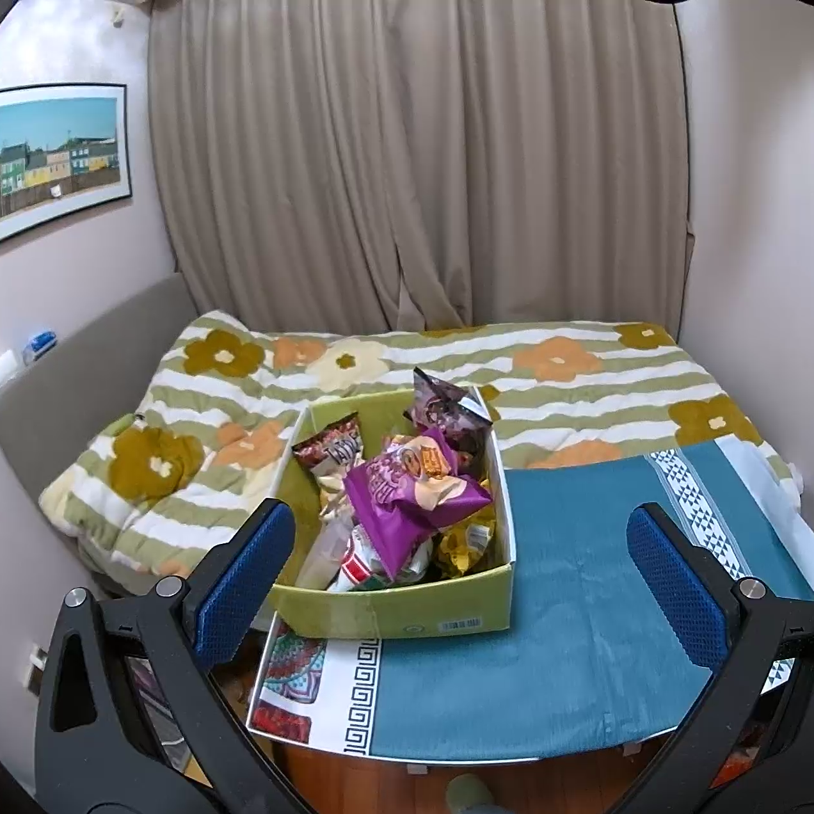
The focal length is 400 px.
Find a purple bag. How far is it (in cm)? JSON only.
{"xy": [407, 492], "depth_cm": 30.1}
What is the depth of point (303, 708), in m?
0.27
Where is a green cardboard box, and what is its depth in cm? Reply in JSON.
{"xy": [464, 605], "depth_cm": 30.4}
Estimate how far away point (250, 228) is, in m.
1.22
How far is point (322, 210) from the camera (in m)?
1.24
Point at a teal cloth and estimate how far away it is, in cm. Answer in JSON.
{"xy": [589, 668], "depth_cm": 29.6}
